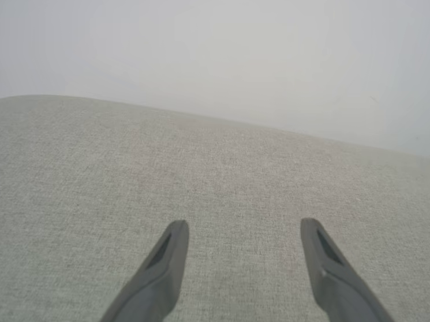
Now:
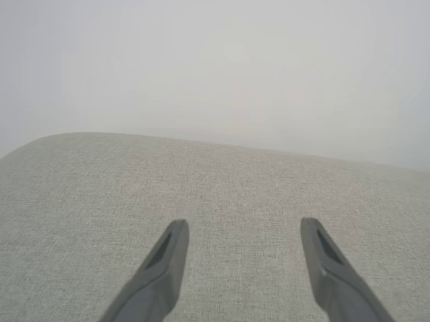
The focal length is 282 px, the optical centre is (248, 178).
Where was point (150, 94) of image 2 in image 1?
[130, 58]
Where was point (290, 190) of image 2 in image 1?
[279, 171]
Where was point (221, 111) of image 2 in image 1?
[210, 81]
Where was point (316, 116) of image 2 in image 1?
[314, 93]
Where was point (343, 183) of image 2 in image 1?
[341, 166]
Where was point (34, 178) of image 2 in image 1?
out of view
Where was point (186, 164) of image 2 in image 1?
[160, 135]
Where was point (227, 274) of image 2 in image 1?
[193, 273]
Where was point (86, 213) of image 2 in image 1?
[25, 188]
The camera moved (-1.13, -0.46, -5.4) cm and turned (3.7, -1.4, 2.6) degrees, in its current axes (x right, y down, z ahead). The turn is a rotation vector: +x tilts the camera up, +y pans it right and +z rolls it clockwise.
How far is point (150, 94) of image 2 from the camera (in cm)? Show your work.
Same point in image 1: (130, 58)
Lens distortion: small
Without the rotation = (130, 58) rotated by (-3.7, 1.4, -2.6) degrees = (136, 85)
Disparity in x = 136 - 150 = -14 px
Pixels from centre = 136 - 248 = -112 px
Depth = (focal length * move right - pixels from centre * move ahead) / disparity = (282 * (-1.13) - (-112) * (-5.4)) / (-14) = (-318.66 - 604.8) / (-14) = -923.46 / (-14) = 66.0 cm
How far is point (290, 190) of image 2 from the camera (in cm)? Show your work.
Same point in image 1: (279, 171)
Lens distortion: small
Without the rotation = (279, 171) rotated by (-3.7, 1.4, -2.6) degrees = (286, 188)
Disparity in x = 286 - 290 = -4 px, too small to triangulate
Depth by eye ≈ 34.7 cm
